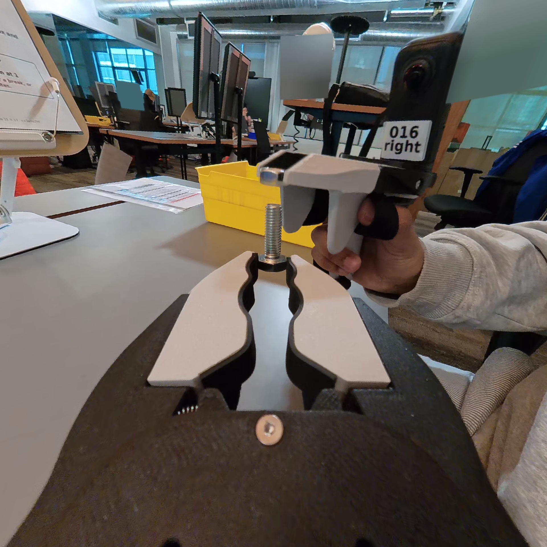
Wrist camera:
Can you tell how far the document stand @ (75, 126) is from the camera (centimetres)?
33.5cm
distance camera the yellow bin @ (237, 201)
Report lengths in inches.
16.8in
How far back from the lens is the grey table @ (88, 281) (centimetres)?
27.9cm
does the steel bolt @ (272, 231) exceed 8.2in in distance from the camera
nope
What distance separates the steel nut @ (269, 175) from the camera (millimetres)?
120mm
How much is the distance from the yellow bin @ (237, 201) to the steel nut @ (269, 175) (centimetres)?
32.3cm
